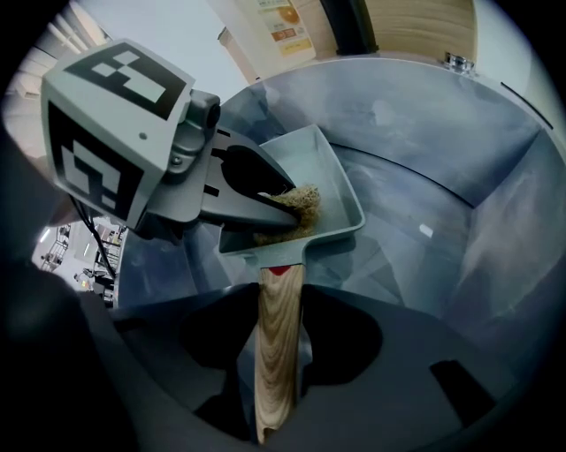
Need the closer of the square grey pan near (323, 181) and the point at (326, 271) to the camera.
the point at (326, 271)
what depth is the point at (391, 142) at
about 12.7 centimetres
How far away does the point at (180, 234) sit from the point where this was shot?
about 8.7 centimetres
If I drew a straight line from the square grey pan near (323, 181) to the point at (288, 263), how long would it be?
about 12.8 centimetres
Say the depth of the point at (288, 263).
about 11.1 centimetres
